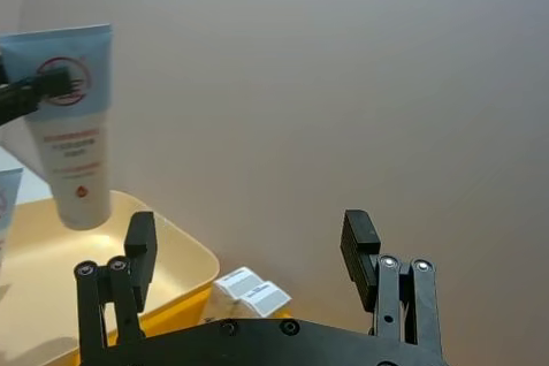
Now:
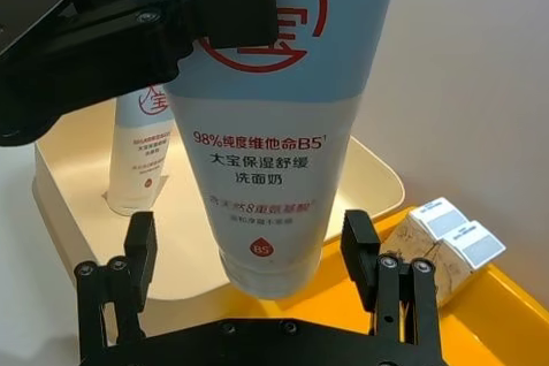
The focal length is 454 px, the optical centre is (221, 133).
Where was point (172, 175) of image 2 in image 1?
[10, 284]
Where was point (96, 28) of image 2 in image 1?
moved
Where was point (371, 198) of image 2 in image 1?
[196, 278]
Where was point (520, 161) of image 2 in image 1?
[290, 228]
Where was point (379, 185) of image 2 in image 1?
[201, 266]
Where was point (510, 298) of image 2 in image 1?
hidden
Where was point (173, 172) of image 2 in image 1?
[11, 279]
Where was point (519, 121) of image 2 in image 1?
[283, 198]
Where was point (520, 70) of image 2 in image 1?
[277, 161]
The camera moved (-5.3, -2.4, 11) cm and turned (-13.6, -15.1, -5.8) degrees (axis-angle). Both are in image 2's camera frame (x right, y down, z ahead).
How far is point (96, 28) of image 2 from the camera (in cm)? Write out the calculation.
In image 1: it moved, so can't triangulate
Estimated depth ~ 10.9 cm
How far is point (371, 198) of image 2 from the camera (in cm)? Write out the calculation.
In image 1: (196, 278)
Lens distortion: small
Without the rotation = (196, 278) rotated by (13.6, 15.1, 5.8) degrees = (307, 170)
Shift in x = 307 - 371 = -64 px
Pixels from centre = 307 - 221 = 86 px
Depth = (focal length * move right - pixels from centre * move ahead) / shift = (454 * (-5.3) - 86 * 11) / (-64) = (-2406.2 - 946) / (-64) = -3352.2 / (-64) = 52.4 cm
